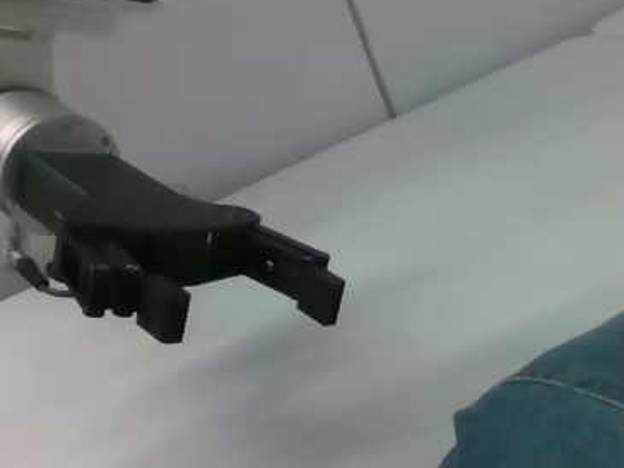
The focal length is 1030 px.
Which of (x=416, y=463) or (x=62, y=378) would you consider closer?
(x=416, y=463)

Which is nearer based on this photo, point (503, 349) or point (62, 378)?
point (503, 349)

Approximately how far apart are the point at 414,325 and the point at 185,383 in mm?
145

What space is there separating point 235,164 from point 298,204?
0.334ft

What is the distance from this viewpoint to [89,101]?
2.793 feet

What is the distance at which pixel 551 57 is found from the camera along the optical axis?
91.7 centimetres

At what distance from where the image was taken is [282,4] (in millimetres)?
862

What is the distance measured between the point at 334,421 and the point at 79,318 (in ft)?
1.077

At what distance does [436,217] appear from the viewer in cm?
69.2

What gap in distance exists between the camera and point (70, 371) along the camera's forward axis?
700 millimetres

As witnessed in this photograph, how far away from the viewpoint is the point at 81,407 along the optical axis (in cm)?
64.4

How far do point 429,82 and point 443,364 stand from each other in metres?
0.460

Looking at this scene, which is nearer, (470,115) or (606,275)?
(606,275)

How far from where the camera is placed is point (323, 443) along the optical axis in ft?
1.631

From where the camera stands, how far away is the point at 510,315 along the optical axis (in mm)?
533

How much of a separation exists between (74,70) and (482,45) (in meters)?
0.353

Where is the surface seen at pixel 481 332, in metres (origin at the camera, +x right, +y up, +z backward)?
(0.087, -0.051, -0.530)

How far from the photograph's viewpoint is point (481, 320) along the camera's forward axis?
0.541m

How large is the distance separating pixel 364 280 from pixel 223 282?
133 mm

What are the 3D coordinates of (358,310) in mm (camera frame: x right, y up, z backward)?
(27, -45, -612)

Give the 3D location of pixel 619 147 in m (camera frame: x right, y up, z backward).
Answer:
(0.204, 0.057, -0.672)
